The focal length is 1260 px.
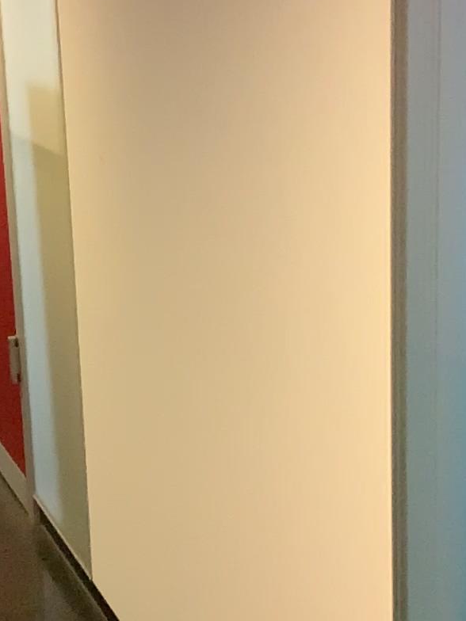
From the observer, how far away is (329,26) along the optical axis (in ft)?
4.84

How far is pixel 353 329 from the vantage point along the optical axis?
1.54 meters

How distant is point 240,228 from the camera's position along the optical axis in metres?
1.80

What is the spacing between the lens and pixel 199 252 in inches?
77.1

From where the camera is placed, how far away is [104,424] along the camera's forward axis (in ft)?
8.49

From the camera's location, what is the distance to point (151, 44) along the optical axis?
203 cm

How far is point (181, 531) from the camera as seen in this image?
7.32ft

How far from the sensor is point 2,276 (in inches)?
124
